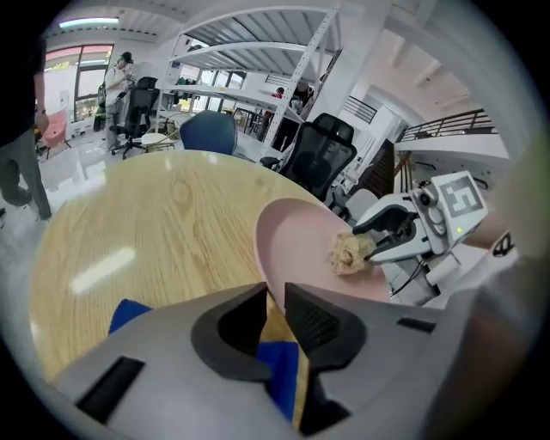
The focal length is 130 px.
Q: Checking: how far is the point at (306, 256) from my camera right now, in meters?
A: 0.179 m
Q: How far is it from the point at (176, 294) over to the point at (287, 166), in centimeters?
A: 123.6 cm
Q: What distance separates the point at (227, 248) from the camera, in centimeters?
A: 15.2 cm
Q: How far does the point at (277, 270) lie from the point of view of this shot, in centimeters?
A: 14.7 cm
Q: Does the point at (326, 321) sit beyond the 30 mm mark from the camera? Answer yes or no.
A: Yes
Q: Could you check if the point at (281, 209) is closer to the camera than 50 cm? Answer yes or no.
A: Yes
